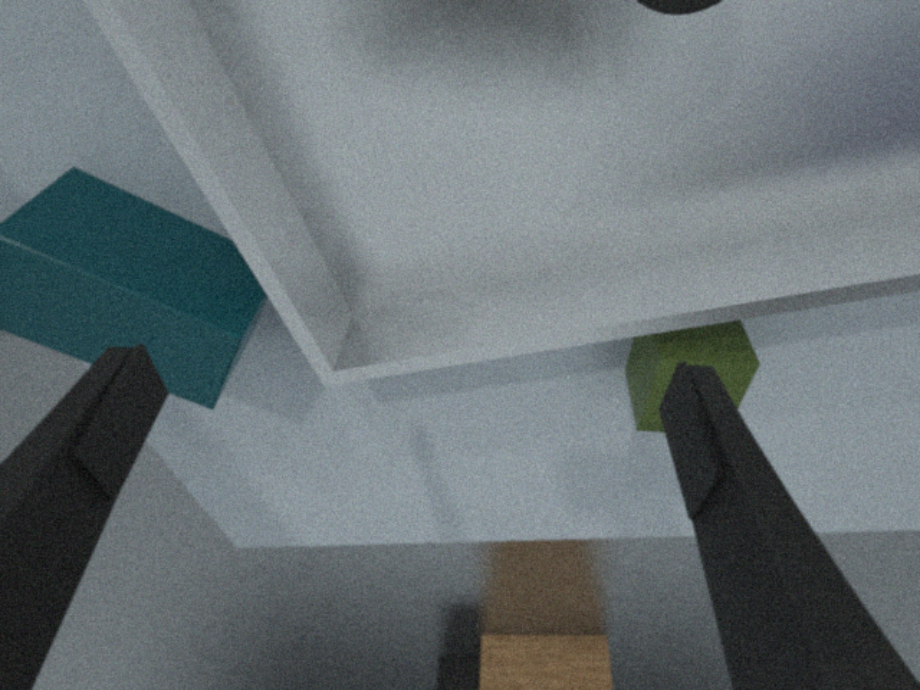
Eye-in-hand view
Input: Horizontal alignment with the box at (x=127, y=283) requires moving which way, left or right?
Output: left
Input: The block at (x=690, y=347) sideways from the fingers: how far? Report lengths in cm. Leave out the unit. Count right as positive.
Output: +9.3
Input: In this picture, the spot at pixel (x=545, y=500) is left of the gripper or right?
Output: right
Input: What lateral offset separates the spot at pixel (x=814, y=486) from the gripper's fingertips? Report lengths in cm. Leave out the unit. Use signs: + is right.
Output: +19.6
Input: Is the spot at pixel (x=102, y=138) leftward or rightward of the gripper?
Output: left
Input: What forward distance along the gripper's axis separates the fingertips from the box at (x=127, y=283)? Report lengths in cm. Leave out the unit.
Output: 7.0
